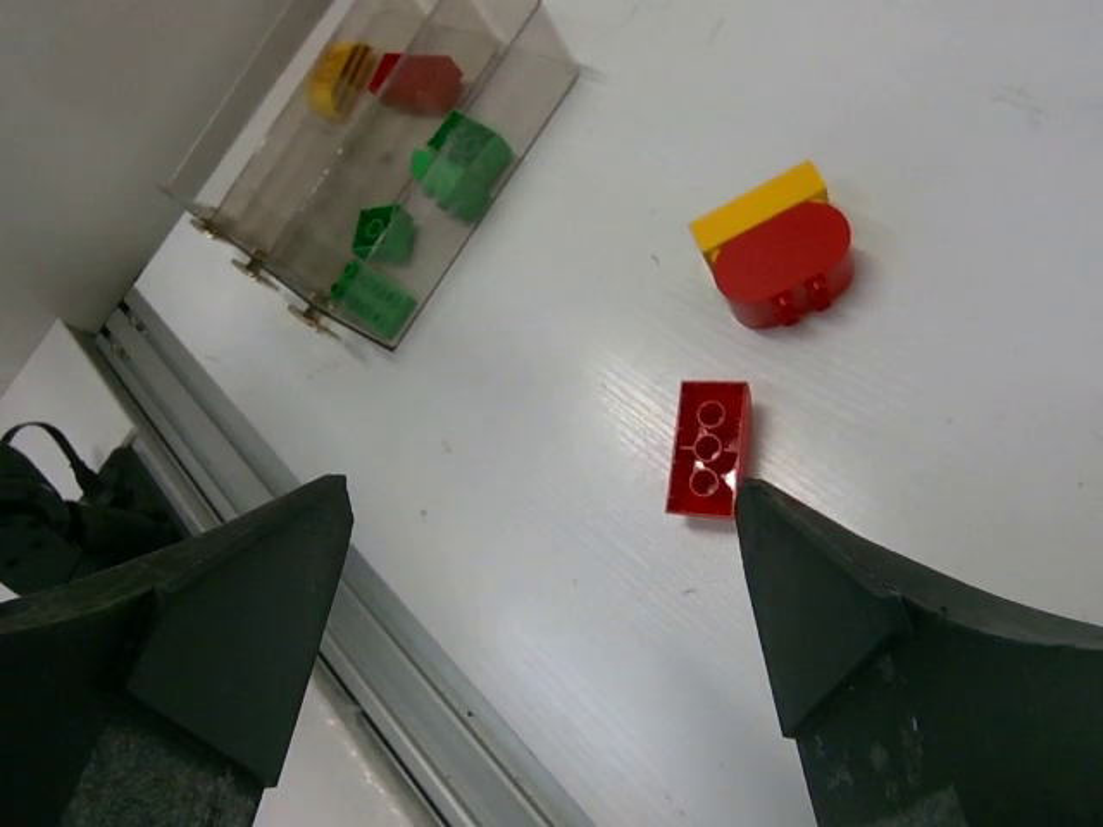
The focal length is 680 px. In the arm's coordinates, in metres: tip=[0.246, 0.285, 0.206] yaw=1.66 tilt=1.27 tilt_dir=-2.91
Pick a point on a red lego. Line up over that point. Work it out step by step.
Red lego: pixel (714, 409)
Going straight down, the gripper lands at: (738, 585)
Offset right in the image: about 0.001 m
Offset up in the image: about 0.078 m
Image right, in the arm's axes = (cos(yaw), sin(yaw)) = (cos(1.66), sin(1.66)) = (-0.089, 0.996)
Image up, in the arm's axes = (-sin(yaw), cos(yaw)) = (-0.996, -0.089)
Move = offset right * image right + offset up * image up = 0.001 * (-0.089, 0.996) + 0.078 * (-0.996, -0.089) = (-0.078, -0.006) m
Goal = tip + move = (0.246, 0.285) + (-0.078, -0.006) = (0.168, 0.279) m
Length of the move = sqrt((-0.078)^2 + (-0.006)^2) = 0.078 m
Lined up before moving (within 0.02 m)? 0.078 >= 0.02, so no
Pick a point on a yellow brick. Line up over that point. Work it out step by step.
Yellow brick: pixel (798, 185)
Going straight down, the gripper lands at: (738, 585)
Offset right in the image: about 0.054 m
Offset up in the image: about 0.176 m
Image right, in the arm's axes = (cos(yaw), sin(yaw)) = (cos(1.66), sin(1.66)) = (-0.089, 0.996)
Image up, in the arm's axes = (-sin(yaw), cos(yaw)) = (-0.996, -0.089)
Move = offset right * image right + offset up * image up = 0.054 * (-0.089, 0.996) + 0.176 * (-0.996, -0.089) = (-0.180, 0.038) m
Goal = tip + move = (0.246, 0.285) + (-0.180, 0.038) = (0.066, 0.323) m
Length of the move = sqrt((-0.180)^2 + 0.038^2) = 0.184 m
Lined up before moving (within 0.02 m)? 0.184 >= 0.02, so no
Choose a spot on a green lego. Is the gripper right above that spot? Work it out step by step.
Green lego: pixel (373, 300)
Going straight down, the gripper lands at: (738, 585)
Offset right in the image: about -0.192 m
Offset up in the image: about 0.172 m
Image right, in the arm's axes = (cos(yaw), sin(yaw)) = (cos(1.66), sin(1.66)) = (-0.089, 0.996)
Image up, in the arm's axes = (-sin(yaw), cos(yaw)) = (-0.996, -0.089)
Move = offset right * image right + offset up * image up = -0.192 * (-0.089, 0.996) + 0.172 * (-0.996, -0.089) = (-0.154, -0.207) m
Goal = tip + move = (0.246, 0.285) + (-0.154, -0.207) = (0.092, 0.078) m
Length of the move = sqrt((-0.154)^2 + (-0.207)^2) = 0.258 m
Lined up (within 0.02 m)? 0.258 >= 0.02, so no
